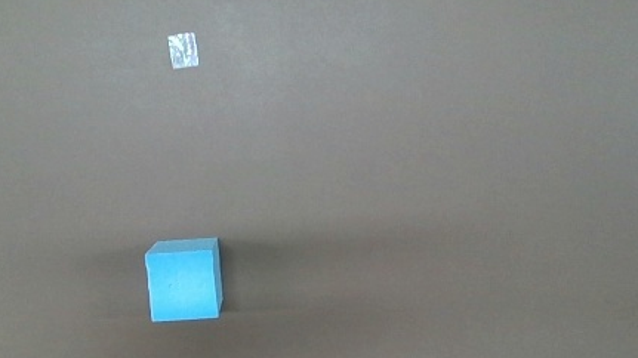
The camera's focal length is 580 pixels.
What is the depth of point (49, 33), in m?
0.510
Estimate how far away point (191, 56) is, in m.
0.515
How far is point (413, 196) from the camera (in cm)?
53.9
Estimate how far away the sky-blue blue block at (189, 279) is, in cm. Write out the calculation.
Actual size ≈ 6.2 cm
Opposite edges: (147, 282), (220, 278)
Size in pixels = √((220 − 147)² + (282 − 278)²) = 73 px
Depth = focal length × actual size / size in pixels = 580 × 6.2 / 73 = 49.3 cm
